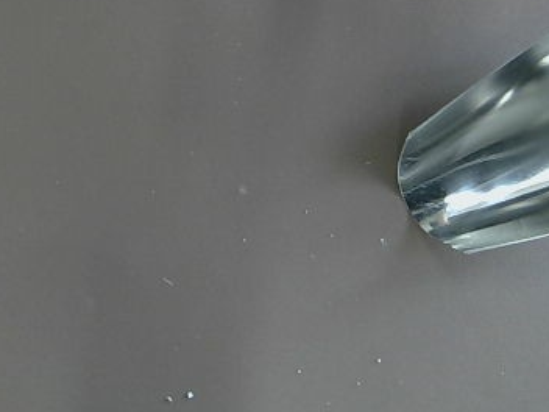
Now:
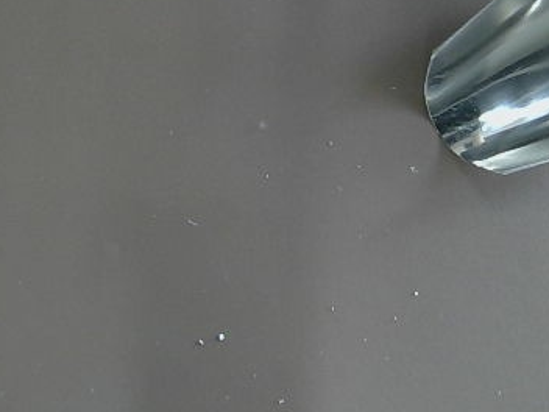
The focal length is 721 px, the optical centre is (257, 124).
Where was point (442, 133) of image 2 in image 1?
[411, 209]
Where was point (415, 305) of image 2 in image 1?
[378, 371]
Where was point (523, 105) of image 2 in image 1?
[485, 190]
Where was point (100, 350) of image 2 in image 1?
[69, 402]
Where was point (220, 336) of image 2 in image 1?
[189, 394]
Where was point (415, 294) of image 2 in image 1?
[378, 360]
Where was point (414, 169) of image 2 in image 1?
[383, 241]
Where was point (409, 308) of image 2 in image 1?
[372, 374]
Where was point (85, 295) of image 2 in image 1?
[57, 347]
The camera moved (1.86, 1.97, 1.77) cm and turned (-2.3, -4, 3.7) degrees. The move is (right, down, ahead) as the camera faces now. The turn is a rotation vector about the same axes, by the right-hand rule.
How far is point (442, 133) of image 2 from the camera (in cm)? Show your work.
In image 1: (411, 209)
Lens distortion: small
Without the rotation = (411, 209) rotated by (2.3, 4, -3.7) degrees = (468, 169)
Disparity in y = 169 - 133 = 36 px
Pixels from centre = 169 - 124 = 45 px
Depth = (focal length · move down - pixels from centre · move ahead) / disparity = (721 · 1.97 - 45 · 1.77) / 36 = (1420.37 - 79.65) / 36 = 1340.72 / 36 = 37.2 cm
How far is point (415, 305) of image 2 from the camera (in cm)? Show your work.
In image 1: (378, 371)
Lens distortion: small
Without the rotation = (378, 371) rotated by (2.3, 4, -3.7) degrees = (443, 333)
Disparity in x = 443 - 415 = 28 px
Pixels from centre = 443 - 257 = 186 px
Depth = (focal length · move right - pixels from centre · move ahead) / disparity = (721 · 1.86 - 186 · 1.77) / 28 = (1341.06 - 329.22) / 28 = 1011.84 / 28 = 36.1 cm
